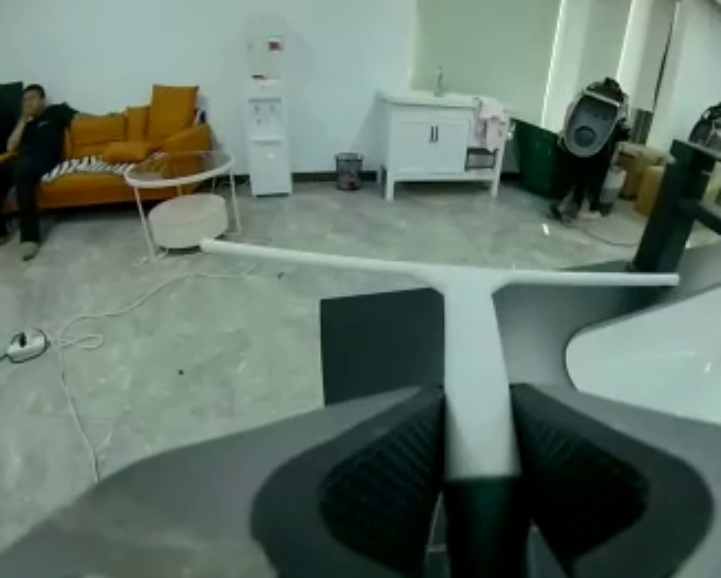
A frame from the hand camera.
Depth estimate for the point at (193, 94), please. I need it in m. About 2.220 m.
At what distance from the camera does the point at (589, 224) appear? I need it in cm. Looks like 208.5 cm.
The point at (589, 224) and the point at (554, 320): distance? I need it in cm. Best guess: 241.2 cm.
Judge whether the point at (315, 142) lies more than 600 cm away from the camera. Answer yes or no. No.
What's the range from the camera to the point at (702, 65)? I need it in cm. It's 208.7 cm away.
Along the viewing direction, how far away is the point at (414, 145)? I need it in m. 2.242 m.
